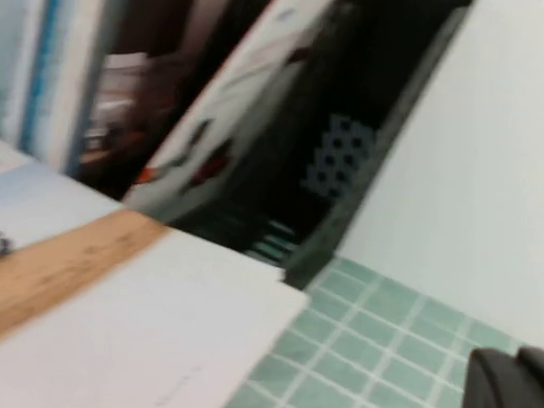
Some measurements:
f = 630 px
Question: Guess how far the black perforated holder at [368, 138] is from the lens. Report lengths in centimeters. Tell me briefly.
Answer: In this image, the depth of the black perforated holder at [368, 138] is roughly 55.8 cm.

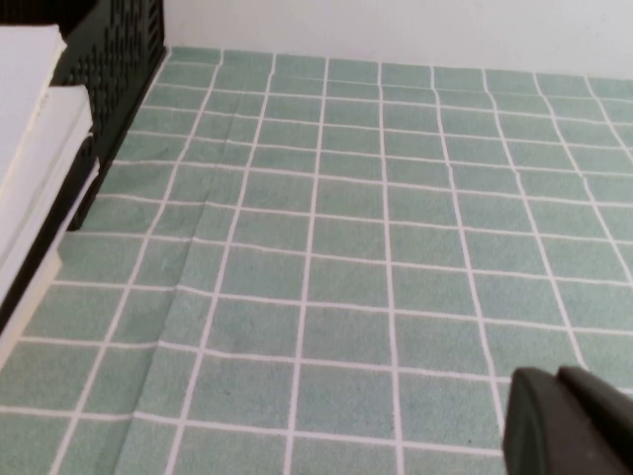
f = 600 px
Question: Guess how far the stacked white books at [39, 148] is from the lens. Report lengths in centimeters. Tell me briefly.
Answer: In this image, the depth of the stacked white books at [39, 148] is roughly 22.2 cm.

